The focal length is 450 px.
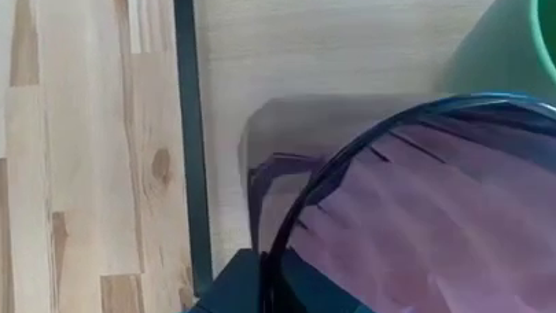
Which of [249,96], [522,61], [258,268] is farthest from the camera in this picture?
[249,96]

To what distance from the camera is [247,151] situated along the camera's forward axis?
0.868 feet

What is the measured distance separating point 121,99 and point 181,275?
178 mm

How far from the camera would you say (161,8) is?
428 mm

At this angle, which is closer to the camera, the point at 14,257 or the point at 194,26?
the point at 194,26

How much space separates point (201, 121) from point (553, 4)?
0.17 metres

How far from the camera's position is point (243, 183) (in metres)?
0.26

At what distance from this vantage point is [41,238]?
40.3cm

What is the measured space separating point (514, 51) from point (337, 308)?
0.13 meters

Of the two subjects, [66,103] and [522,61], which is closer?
[522,61]

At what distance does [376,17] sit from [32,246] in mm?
363

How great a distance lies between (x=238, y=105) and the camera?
0.879 ft

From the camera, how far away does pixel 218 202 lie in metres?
0.26

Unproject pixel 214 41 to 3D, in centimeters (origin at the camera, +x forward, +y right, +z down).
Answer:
(27.2, -3.9, -6.9)

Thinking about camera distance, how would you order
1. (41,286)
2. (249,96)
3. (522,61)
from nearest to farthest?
(522,61), (249,96), (41,286)

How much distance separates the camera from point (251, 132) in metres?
0.27

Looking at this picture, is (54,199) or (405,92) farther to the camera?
(54,199)

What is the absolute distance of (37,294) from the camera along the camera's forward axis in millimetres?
397

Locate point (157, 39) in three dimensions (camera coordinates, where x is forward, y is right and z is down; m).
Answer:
(0.425, -0.117, -0.112)

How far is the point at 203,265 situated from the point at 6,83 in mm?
322

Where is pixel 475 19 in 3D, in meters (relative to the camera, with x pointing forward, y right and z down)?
(0.275, 0.112, -0.077)

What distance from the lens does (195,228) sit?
0.24 meters

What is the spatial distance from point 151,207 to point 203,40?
0.20 m
